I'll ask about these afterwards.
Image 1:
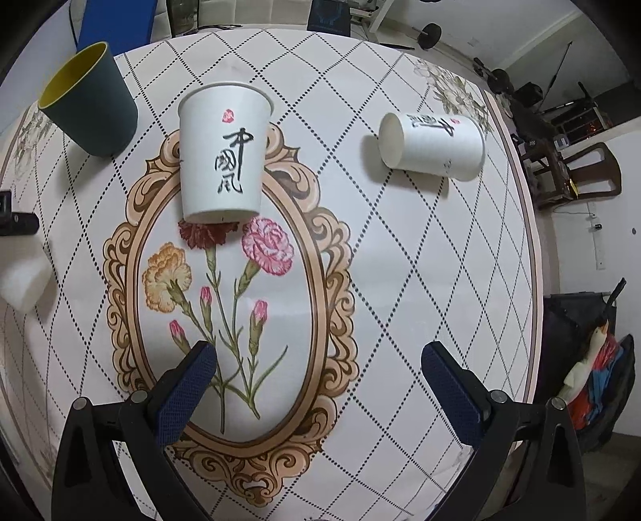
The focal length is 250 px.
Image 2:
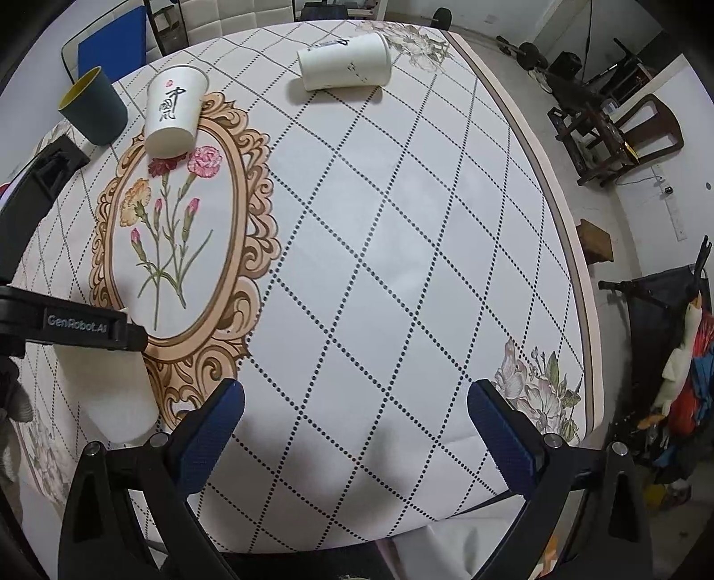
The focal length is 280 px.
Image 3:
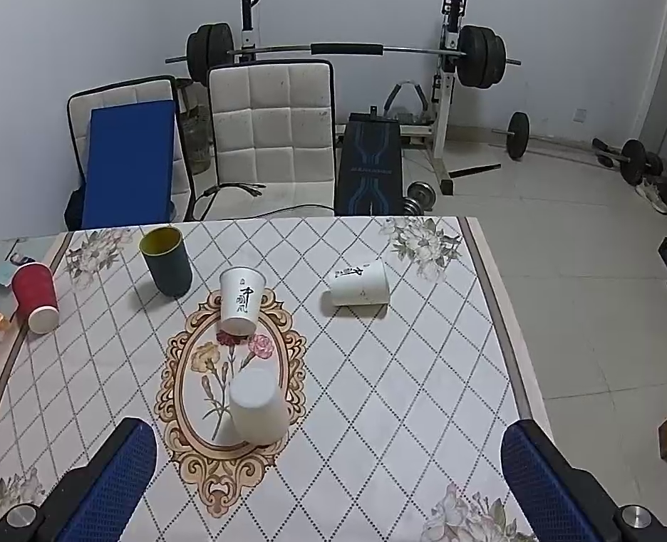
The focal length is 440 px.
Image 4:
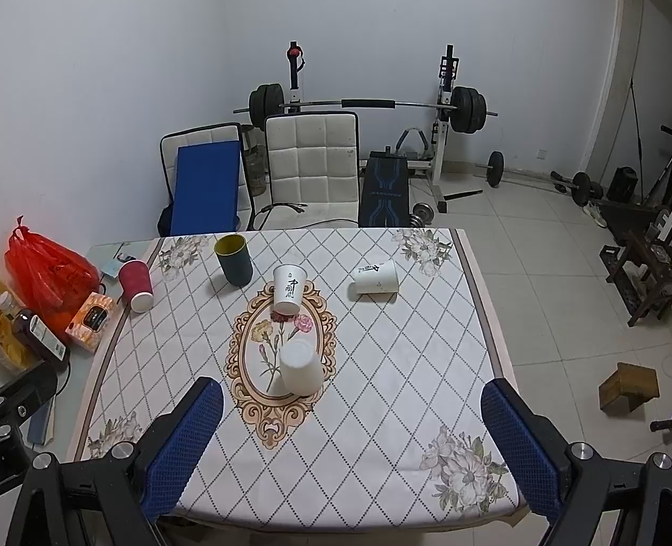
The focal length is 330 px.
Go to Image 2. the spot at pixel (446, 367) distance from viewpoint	21.3 cm.
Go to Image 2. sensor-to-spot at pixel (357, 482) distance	19.2 cm.
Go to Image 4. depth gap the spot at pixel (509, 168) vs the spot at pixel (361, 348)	189.7 cm.
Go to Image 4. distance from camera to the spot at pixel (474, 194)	234.6 cm.
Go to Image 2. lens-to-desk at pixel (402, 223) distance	22.5 cm.
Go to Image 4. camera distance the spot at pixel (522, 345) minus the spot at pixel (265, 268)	61.3 cm.
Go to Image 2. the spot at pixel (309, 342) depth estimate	20.4 cm.
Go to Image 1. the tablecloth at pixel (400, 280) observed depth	21.2 cm.
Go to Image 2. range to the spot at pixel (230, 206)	21.1 cm.
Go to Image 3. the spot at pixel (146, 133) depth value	125.0 cm.
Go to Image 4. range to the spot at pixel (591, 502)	4.4 cm.
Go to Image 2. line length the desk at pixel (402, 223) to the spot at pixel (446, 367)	12.6 cm.
